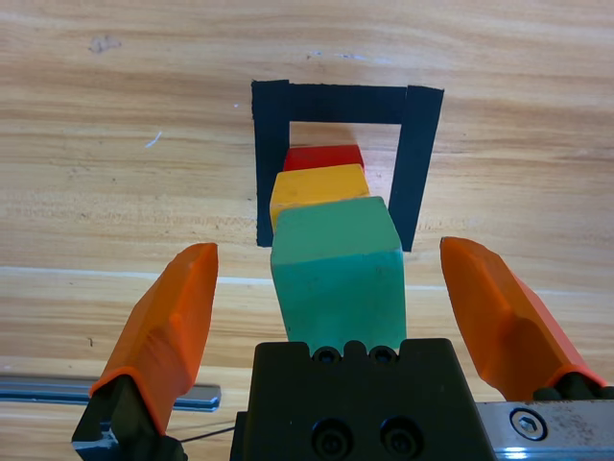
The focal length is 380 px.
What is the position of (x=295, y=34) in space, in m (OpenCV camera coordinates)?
(-0.006, -0.100, 0.189)

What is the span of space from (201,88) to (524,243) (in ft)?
0.722

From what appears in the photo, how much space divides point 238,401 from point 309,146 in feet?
0.779

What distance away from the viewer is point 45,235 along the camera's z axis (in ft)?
0.829

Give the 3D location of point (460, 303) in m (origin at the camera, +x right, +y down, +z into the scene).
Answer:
(0.050, 0.023, 0.121)

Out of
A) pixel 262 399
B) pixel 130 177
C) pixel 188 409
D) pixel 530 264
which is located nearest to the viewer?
pixel 262 399

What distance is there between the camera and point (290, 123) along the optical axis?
0.692 feet

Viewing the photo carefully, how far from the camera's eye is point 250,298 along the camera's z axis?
274 mm

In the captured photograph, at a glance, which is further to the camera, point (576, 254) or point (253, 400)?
point (576, 254)

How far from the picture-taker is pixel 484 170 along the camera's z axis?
0.221 m

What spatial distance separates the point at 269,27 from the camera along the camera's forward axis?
18.8 centimetres

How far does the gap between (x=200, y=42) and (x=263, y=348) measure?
0.561ft

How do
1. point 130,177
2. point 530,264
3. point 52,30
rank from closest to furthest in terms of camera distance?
point 52,30
point 130,177
point 530,264

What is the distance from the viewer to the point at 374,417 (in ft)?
0.215

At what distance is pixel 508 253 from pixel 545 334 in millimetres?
179

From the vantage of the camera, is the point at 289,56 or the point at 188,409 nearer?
the point at 289,56

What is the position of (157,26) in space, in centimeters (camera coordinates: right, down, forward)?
(-7.5, -10.5, 18.9)

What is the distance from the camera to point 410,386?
0.233 ft

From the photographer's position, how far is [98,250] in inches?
10.12

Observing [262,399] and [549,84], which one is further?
[549,84]

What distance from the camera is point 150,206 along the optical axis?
0.240m

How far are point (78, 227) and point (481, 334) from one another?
0.813ft

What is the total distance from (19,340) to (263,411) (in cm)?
32.9
